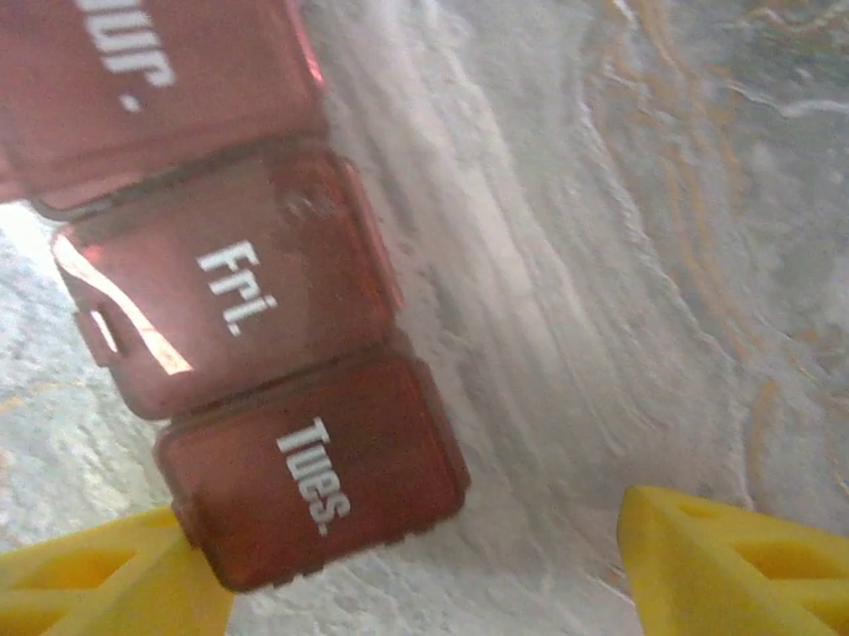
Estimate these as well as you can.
(1) Estimate the cap seen at (240,277)'s real width, not how big it looks in the image. I need it in centimeters.
Solution: ~2.7 centimeters
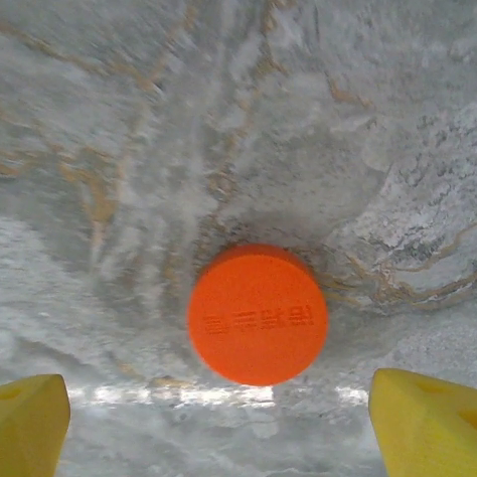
(2) Estimate the orange cap seen at (257,317)'s real width, not how big it looks in the image. I need it in centimeters.
Solution: ~5.1 centimeters
